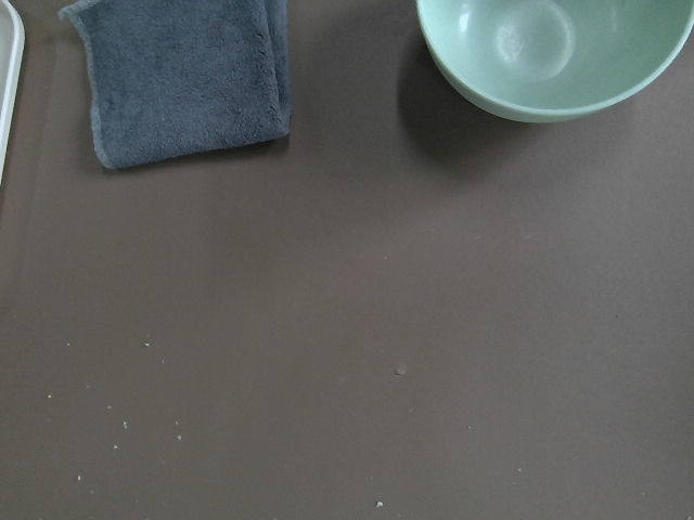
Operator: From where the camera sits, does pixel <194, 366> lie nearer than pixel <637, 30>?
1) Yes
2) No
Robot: 2) No
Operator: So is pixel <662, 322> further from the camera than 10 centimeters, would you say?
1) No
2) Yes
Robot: 2) Yes
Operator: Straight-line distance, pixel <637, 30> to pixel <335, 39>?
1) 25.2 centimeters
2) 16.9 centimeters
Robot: 2) 16.9 centimeters
